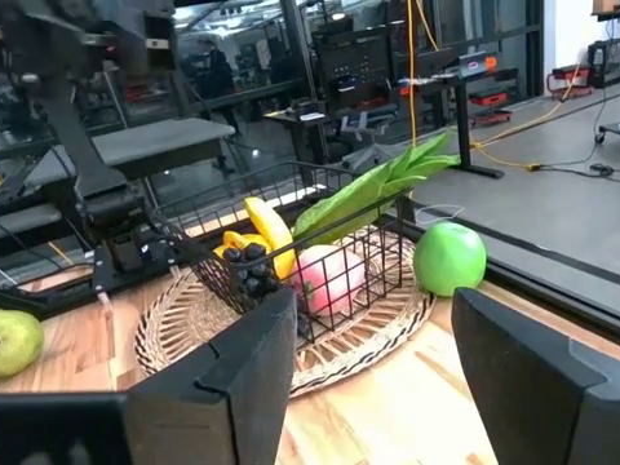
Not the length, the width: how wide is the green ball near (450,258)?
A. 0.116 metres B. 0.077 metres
B
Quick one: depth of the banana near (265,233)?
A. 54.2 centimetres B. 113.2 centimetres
A
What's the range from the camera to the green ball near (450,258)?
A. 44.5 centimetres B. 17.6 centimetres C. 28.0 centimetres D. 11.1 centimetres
A
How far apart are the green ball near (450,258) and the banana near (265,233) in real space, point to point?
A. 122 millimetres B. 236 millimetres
B
